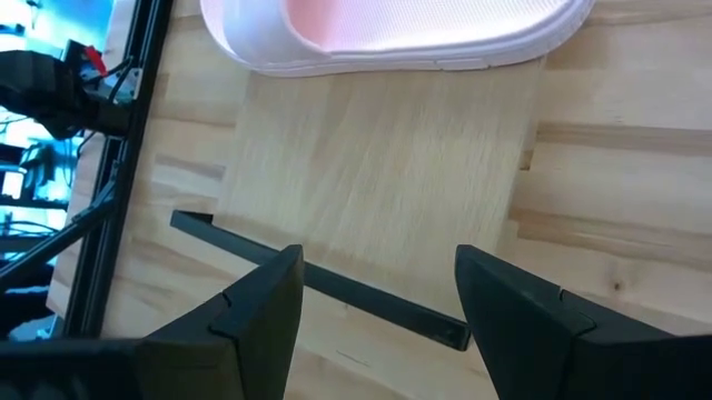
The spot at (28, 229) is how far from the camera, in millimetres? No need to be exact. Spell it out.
Two thousand one hundred eighty-six millimetres.
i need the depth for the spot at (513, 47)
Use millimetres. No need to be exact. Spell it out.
One hundred sixty-four millimetres.
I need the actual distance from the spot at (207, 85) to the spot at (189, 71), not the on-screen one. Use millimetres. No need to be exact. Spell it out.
Fifty-one millimetres.
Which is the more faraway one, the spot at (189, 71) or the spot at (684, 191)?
The spot at (189, 71).
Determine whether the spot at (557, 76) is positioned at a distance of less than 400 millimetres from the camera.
Yes.
